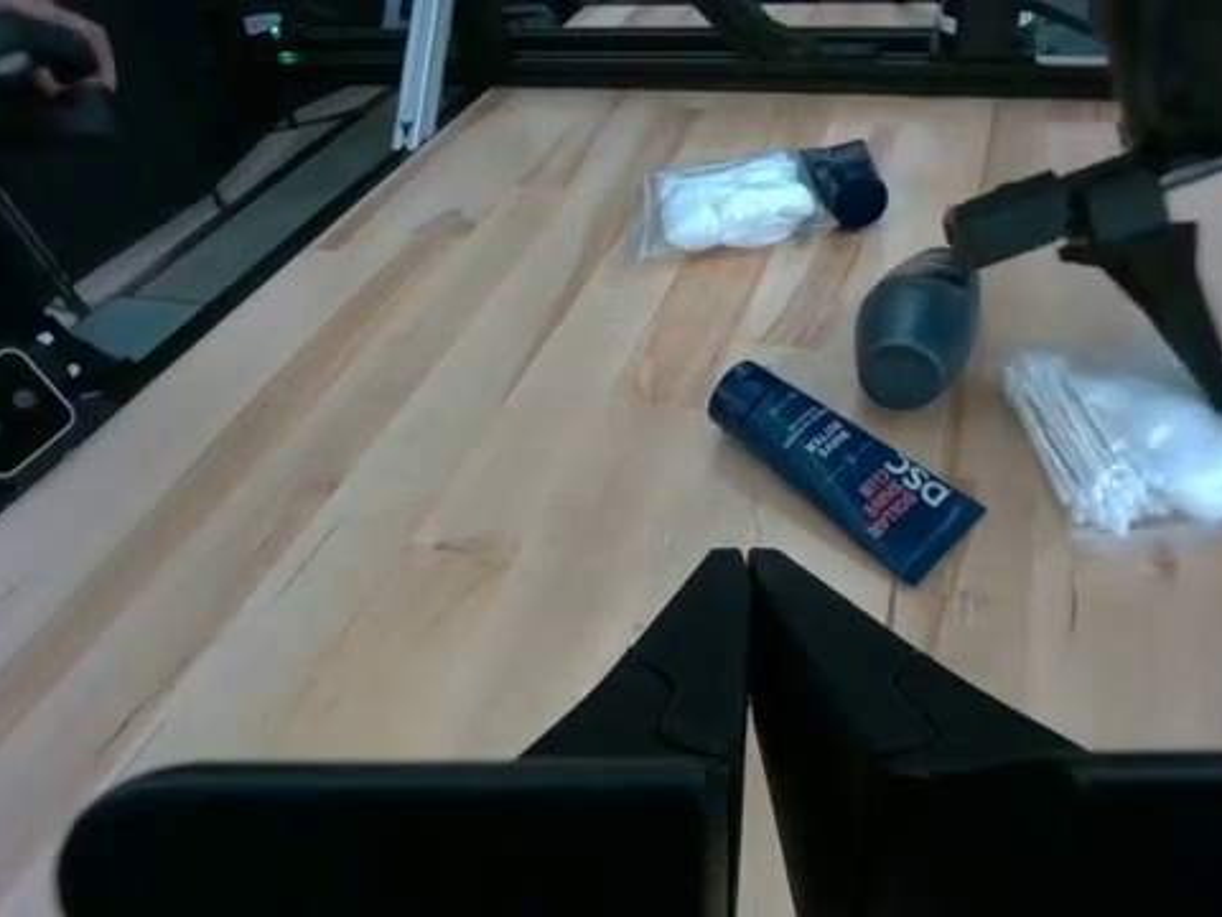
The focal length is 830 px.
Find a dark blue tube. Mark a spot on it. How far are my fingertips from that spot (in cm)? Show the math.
Where the fingertips would meet: at (760, 594), depth ~ 10.9 cm
Dark blue tube: at (897, 508), depth ~ 27.6 cm
Ahead = object depth - fingertip depth = 27.6 - 10.9 = 16.7 cm
Right of the fingertips ~ 6.2 cm
Down from the fingertips ~ 0.0 cm
Total distance = sqrt(ahead**2 + right**2 + down**2) = sqrt(16.7**2 + 6.2**2 + 0.0**2) = 17.8 cm
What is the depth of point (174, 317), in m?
0.436
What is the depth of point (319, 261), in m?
0.472
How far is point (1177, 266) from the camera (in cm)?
26.4
